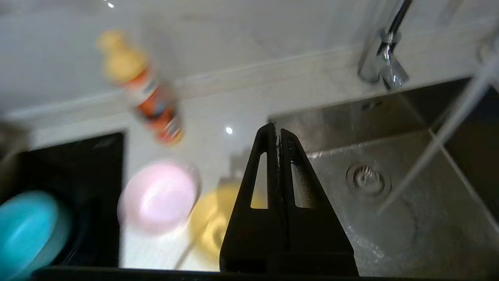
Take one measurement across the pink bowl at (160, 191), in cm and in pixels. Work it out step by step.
True span ≈ 12.4 cm
Endpoints: (144, 230), (173, 162)
Span in pixels = √((173 − 144)² + (230 − 162)²) = 74 px
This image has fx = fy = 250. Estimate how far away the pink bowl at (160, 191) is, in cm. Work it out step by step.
Distance from the camera = focal length × true span / span in pixels = 250 × 12.4 / 74 = 41.9 cm
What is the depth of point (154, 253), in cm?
41.3
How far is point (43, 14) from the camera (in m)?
0.387
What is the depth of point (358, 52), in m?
0.598
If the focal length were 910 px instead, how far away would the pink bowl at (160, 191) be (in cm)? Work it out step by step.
Distance from the camera = focal length × true span / span in pixels = 910 × 12.4 / 74 = 152.5 cm
